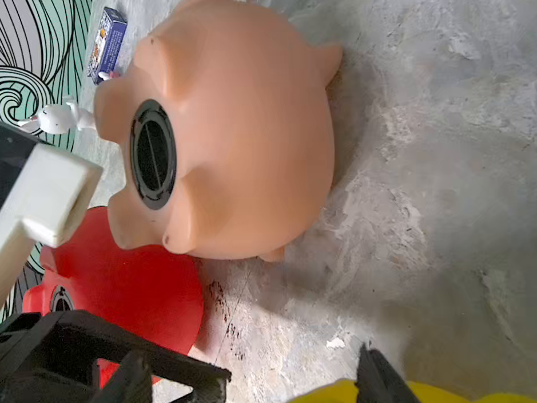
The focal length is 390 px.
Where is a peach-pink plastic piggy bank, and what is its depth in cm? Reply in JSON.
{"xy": [216, 118], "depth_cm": 14.1}
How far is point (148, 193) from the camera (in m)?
0.168
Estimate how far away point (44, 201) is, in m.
0.136
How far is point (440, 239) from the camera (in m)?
0.155
